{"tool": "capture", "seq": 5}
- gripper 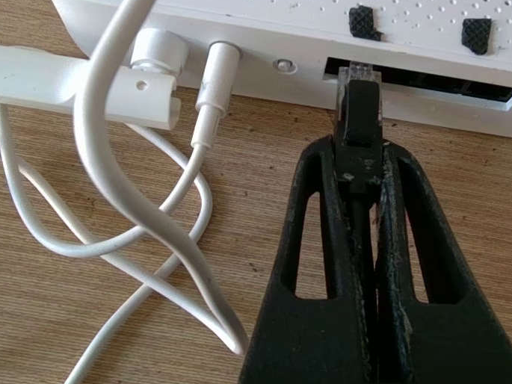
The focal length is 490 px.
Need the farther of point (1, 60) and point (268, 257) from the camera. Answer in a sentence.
Point (268, 257) is more distant.
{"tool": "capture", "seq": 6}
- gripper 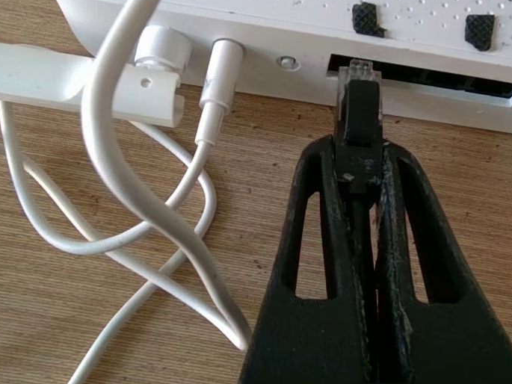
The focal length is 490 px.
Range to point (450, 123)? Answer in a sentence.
Point (450, 123) sits about 14.9cm away.
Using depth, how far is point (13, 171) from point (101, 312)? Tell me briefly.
About 4.5cm apart.
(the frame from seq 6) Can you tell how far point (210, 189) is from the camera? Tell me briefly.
14.0cm or so.
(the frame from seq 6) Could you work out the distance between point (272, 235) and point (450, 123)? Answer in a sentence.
The distance is about 6.8cm.
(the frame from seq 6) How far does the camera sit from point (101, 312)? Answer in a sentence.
It's about 13.0cm away.
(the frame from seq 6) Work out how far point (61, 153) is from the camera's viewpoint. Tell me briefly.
14.7cm.
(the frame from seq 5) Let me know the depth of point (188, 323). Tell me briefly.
12.9cm.
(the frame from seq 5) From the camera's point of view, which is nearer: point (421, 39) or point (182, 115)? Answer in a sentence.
Point (421, 39) sits closer.
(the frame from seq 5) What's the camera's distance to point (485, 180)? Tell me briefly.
Maybe 14.2cm.
